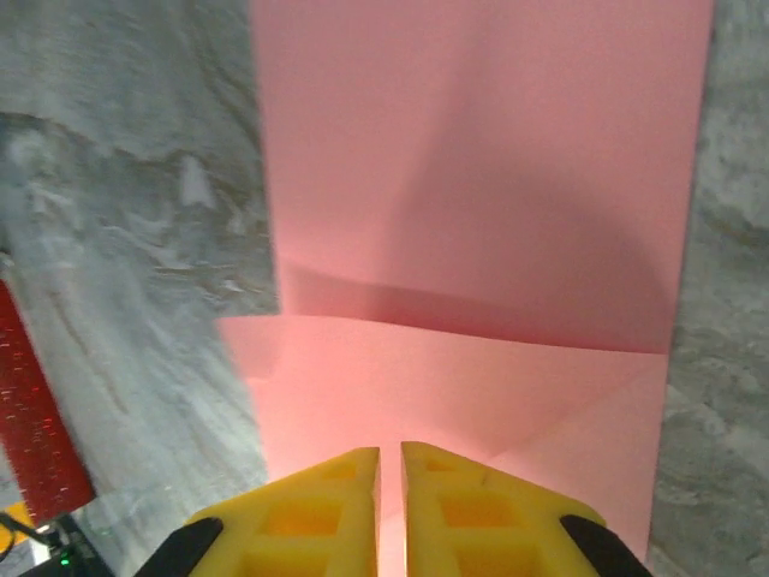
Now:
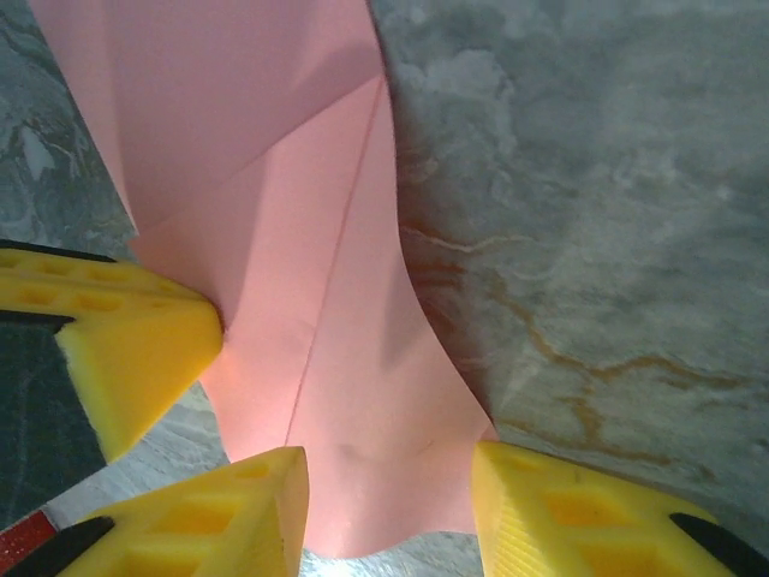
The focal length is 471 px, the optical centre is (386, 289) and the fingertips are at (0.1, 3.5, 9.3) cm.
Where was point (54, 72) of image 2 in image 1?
[252, 137]
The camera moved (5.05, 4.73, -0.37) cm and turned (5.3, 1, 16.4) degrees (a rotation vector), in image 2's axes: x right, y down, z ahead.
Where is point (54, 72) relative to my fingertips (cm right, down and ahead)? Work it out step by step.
Same point in image 1: (252, 137)
Lens distortion: small
Without the rotation = (252, 137) rotated by (-5.3, -1, -16.4) degrees = (215, 227)
Disparity in x = 215 - 54 = 161 px
Pixels from centre = 215 - 386 = -171 px
Depth = (focal length * move right - pixels from centre * move ahead) / disparity = (471 * 5.05 - (-171) * (-0.37)) / 161 = (2378.55 - 63.27) / 161 = 2315.28 / 161 = 14.4 cm
Right of the camera: about -10.3 cm
Down from the camera: about -6.7 cm
From the fingertips = (right, down, depth) - fingertips = (-10.3, -6.7, 14.4) - (0.1, 3.5, 9.3) = (-10.4, -10.2, 5.1) cm
Is that point where the fingertips would close? no
